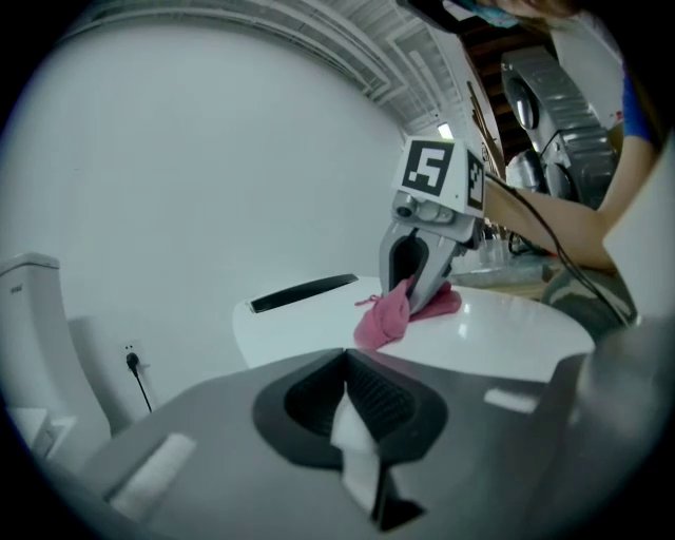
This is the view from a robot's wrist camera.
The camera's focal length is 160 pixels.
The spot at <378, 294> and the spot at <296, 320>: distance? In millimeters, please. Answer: Best guess: 165 millimeters.
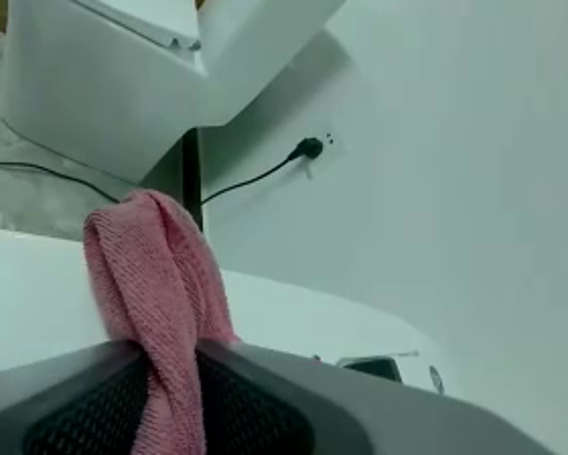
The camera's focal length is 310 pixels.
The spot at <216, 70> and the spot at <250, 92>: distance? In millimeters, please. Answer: Best guess: 86 millimeters.
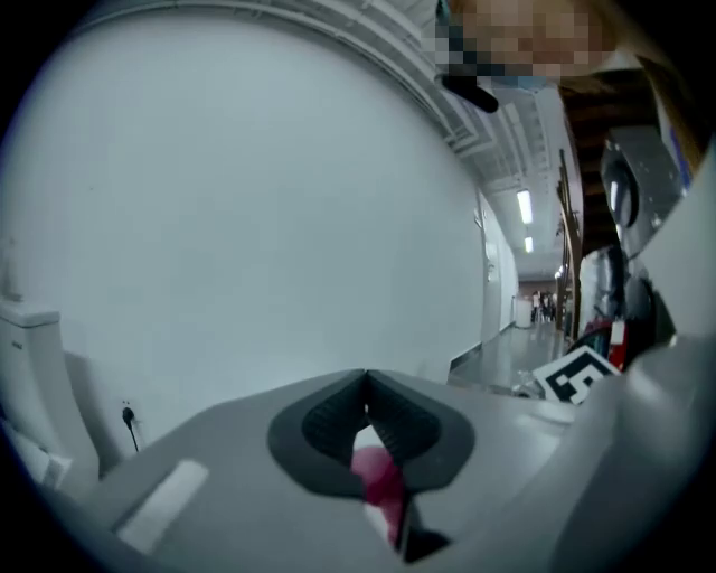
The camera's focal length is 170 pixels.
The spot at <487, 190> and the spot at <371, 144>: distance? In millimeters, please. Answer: Best guess: 2703 millimeters.
